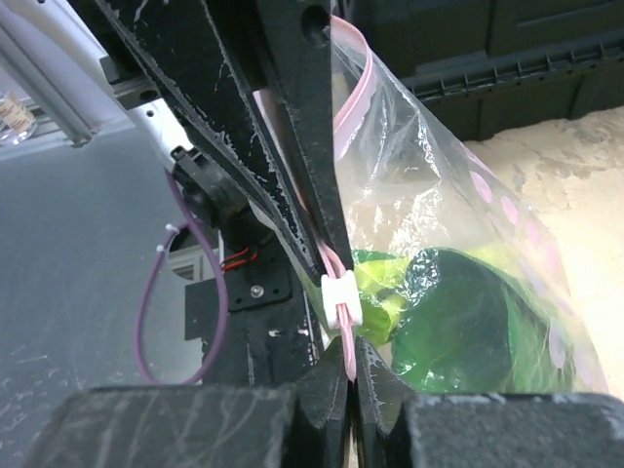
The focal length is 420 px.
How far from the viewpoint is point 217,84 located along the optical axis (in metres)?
0.105

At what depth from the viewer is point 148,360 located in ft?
1.467

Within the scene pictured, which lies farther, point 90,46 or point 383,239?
point 90,46

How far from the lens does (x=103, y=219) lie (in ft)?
1.892

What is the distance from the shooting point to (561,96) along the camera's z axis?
0.466 metres

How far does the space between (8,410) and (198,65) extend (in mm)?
497

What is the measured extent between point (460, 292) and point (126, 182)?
0.542m

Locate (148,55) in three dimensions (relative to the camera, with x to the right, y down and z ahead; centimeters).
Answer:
(-3.6, -4.0, 9.8)

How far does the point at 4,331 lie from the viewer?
1.680ft

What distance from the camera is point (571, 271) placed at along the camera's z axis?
395 millimetres

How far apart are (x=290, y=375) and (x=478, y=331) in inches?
10.48

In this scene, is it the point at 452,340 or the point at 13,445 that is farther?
the point at 13,445

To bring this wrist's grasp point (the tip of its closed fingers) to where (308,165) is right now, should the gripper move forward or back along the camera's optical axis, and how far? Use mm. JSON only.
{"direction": "back", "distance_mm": 25}

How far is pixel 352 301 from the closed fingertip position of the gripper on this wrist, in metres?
0.031

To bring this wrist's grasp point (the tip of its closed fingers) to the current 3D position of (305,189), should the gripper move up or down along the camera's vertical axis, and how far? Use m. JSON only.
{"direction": "up", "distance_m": 0.051}

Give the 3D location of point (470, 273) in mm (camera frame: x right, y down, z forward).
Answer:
(72, 18, 185)

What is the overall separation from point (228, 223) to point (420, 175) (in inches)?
10.82

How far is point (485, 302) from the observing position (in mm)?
178

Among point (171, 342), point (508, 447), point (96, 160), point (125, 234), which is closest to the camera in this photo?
point (508, 447)

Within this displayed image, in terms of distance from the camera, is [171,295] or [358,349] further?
[171,295]

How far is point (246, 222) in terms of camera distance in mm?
456

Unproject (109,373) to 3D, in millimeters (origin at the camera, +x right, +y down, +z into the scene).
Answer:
(-204, 142, 449)

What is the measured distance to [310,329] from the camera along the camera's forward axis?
1.403 ft

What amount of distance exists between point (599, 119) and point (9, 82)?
84.8 cm

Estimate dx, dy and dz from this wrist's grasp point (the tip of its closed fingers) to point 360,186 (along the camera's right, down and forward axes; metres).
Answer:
(0.009, -0.060, 0.054)

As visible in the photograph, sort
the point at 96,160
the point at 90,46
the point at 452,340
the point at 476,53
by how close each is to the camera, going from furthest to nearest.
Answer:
the point at 96,160 → the point at 476,53 → the point at 90,46 → the point at 452,340

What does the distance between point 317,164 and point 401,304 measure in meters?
0.081
